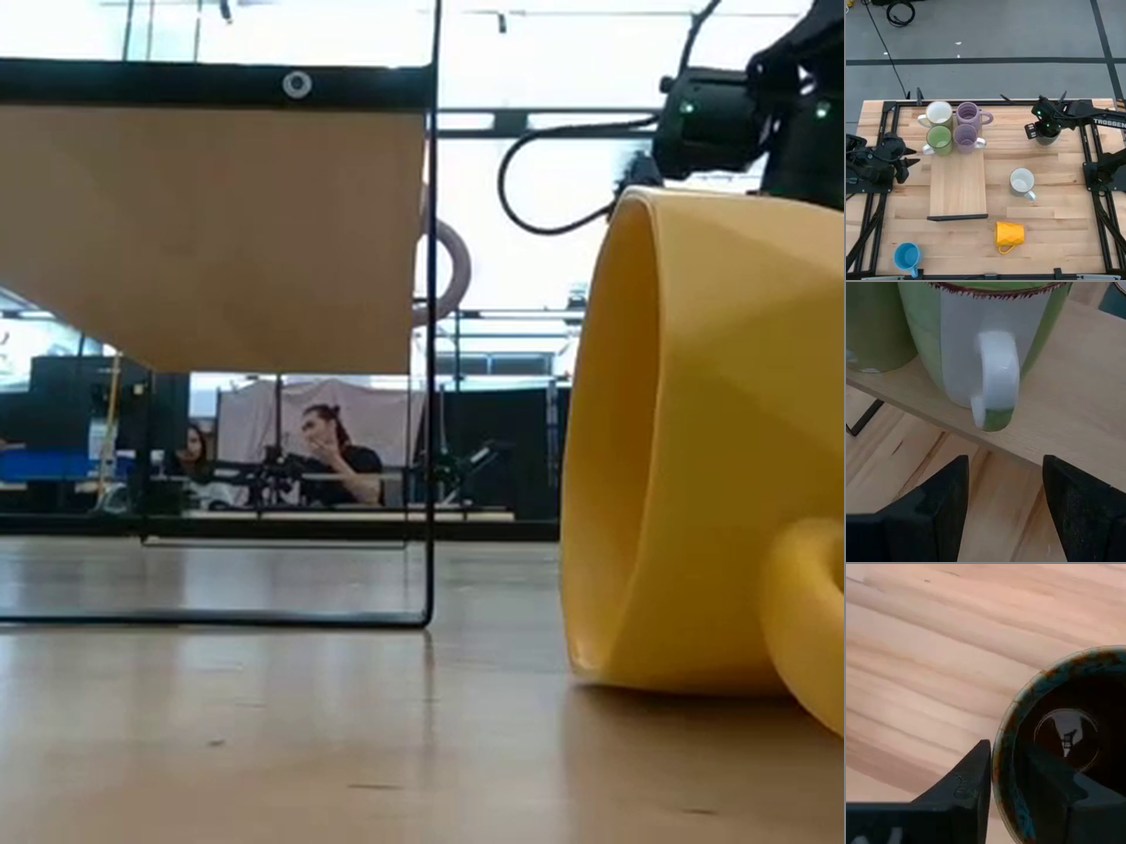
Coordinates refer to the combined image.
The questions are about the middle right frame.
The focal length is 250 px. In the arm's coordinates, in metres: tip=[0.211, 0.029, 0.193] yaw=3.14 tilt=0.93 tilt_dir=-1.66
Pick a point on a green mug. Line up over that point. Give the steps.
Green mug: at (985, 336)
Going straight down, the gripper lands at: (973, 542)
Offset right in the image ≈ -0.014 m (measured in the arm's xy plane; from this camera angle, the point appears right of the landing spot)
Offset up in the image ≈ 0.050 m
Image right, in the arm's axes = (cos(yaw), sin(yaw)) = (cos(3.14), sin(3.14)) = (-1.000, 0.002)
Image up, in the arm's axes = (-sin(yaw), cos(yaw)) = (-0.002, -1.000)
Move = offset right × image right + offset up × image up = -0.014 × (-1.000, 0.002) + 0.050 × (-0.002, -1.000) = (0.014, -0.050) m
New position = tip + move = (0.211, 0.029) + (0.014, -0.050) = (0.225, -0.021) m
Length of the move = √(0.014² + (-0.050)²) = 0.052 m
Lined up already (within 0.02 m)? 0.052 ≥ 0.02, so no
